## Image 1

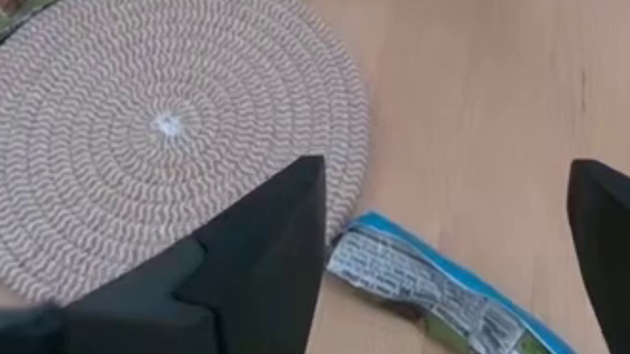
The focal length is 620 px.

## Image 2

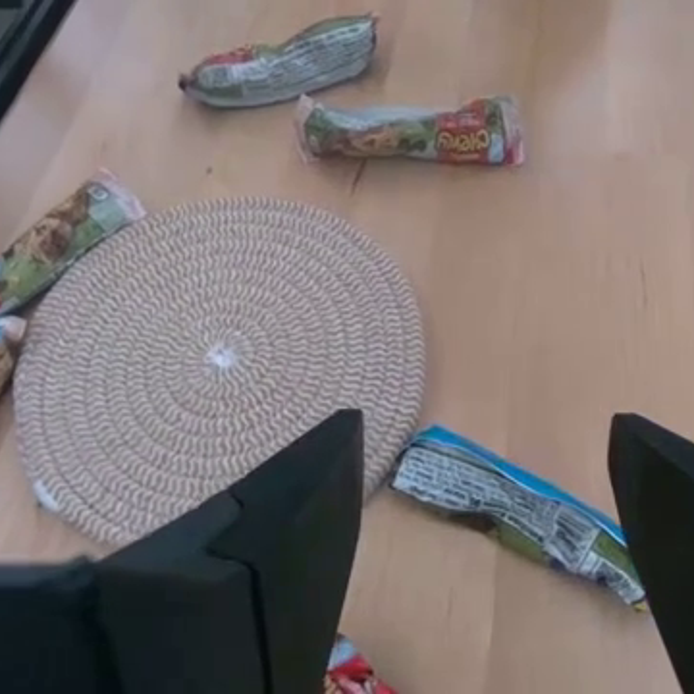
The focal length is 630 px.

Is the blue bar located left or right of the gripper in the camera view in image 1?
right
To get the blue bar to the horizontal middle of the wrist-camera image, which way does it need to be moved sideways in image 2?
left
